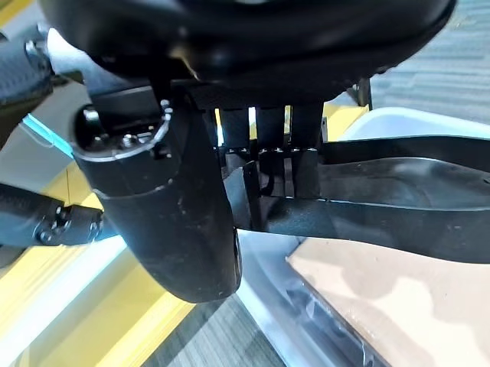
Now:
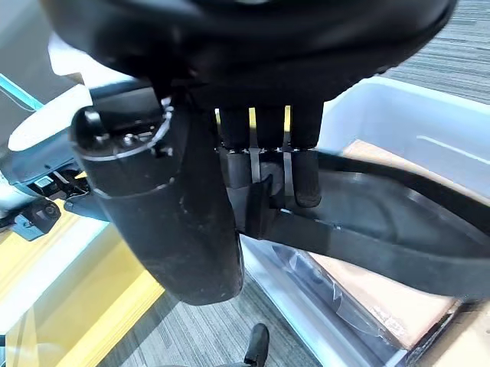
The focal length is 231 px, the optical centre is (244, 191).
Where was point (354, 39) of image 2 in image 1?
on the gripper
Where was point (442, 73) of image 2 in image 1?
[456, 106]
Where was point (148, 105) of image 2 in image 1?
on the gripper
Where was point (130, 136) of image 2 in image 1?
on the gripper
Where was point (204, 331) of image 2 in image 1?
out of view
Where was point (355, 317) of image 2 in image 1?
out of view
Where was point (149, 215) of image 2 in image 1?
on the gripper
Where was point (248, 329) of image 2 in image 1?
out of view
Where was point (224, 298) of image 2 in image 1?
on the gripper
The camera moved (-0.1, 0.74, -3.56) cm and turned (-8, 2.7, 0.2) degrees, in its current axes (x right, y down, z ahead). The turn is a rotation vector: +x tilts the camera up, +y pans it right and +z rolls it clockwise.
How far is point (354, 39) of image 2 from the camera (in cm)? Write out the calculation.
In image 1: it moves with the camera, so can't triangulate
Depth by eye ≈ 4.3 cm
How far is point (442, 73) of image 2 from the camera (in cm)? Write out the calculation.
In image 1: (456, 106)
Lens distortion: small
Without the rotation = (456, 106) rotated by (8, -2.7, -0.2) degrees = (449, 71)
Shift in x = 449 - 442 = 7 px, too small to triangulate
Depth by eye ≈ 93.8 cm
